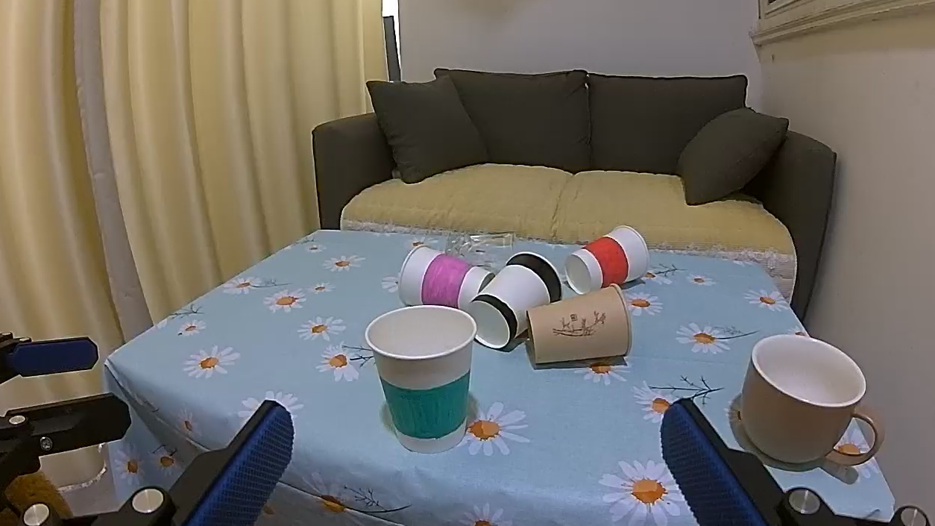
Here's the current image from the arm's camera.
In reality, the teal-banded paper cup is 6.1 cm wide.
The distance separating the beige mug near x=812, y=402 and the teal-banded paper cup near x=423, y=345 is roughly 26.9 cm.
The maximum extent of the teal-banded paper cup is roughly 10.6 cm.
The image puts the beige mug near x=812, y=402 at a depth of 23.2 cm.
